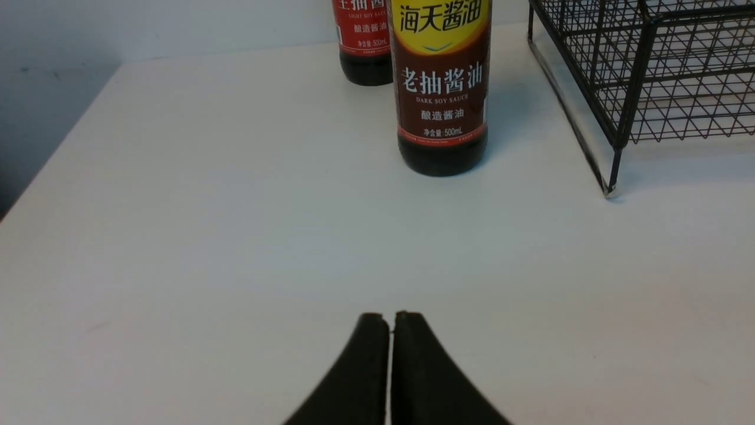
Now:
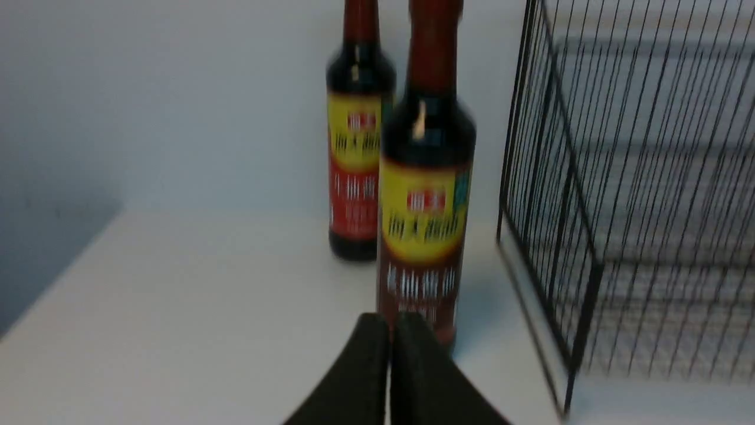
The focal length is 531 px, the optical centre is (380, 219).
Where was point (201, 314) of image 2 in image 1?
[222, 155]
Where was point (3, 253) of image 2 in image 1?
[20, 132]
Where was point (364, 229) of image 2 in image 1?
[377, 44]
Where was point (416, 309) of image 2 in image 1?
[440, 111]
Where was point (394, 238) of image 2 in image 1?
[408, 31]
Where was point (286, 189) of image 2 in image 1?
[287, 16]
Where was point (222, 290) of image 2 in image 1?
[240, 130]
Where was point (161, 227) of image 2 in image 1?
[165, 77]
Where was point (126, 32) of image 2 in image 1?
out of view
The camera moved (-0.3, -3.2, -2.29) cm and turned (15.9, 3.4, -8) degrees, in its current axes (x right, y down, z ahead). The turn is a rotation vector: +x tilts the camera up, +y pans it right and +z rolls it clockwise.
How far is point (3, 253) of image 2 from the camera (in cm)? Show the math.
In image 1: (20, 132)
Lens distortion: small
Without the rotation = (20, 132) rotated by (-15.9, -3.4, 8) degrees = (-14, 227)
Shift in y = 227 - 253 = -26 px
Pixels from centre = 227 - 219 = 8 px
Depth = (focal length · move down - pixels from centre · move ahead) / shift = (531 · (-3.2) - 8 · (-2.29)) / (-26) = (-1699.2 - (-18.32)) / (-26) = -1680.88 / (-26) = 64.6 cm
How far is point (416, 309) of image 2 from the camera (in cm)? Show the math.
In image 1: (440, 111)
Lens distortion: small
Without the rotation = (440, 111) rotated by (-15.9, -3.4, 8) degrees = (411, 267)
Shift in y = 267 - 309 = -42 px
Pixels from centre = 267 - 219 = 48 px
Depth = (focal length · move down - pixels from centre · move ahead) / shift = (531 · (-3.2) - 48 · (-2.29)) / (-42) = (-1699.2 - (-109.92)) / (-42) = -1589.28 / (-42) = 37.8 cm
